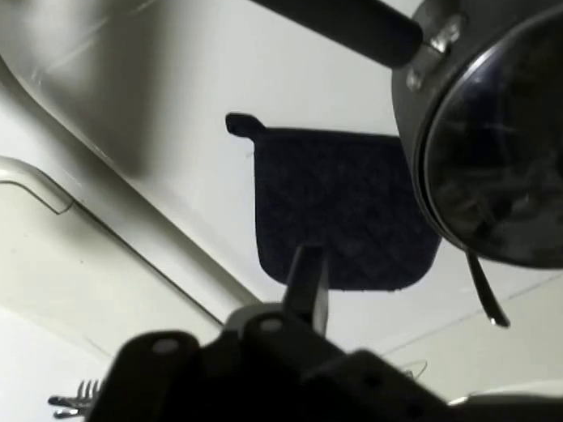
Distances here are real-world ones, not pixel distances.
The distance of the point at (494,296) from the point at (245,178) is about 0.247 m.
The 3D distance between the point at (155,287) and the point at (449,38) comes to 0.342 m.
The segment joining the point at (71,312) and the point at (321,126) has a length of 0.280 m.
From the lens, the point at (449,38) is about 0.307 m away.
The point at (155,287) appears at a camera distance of 0.538 m.
